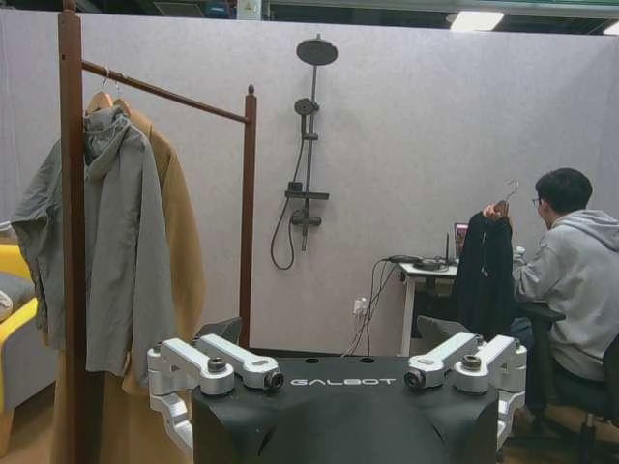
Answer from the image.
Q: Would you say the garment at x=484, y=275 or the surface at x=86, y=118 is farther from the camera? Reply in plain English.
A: Of the two, the garment at x=484, y=275 and the surface at x=86, y=118, the farther is the garment at x=484, y=275.
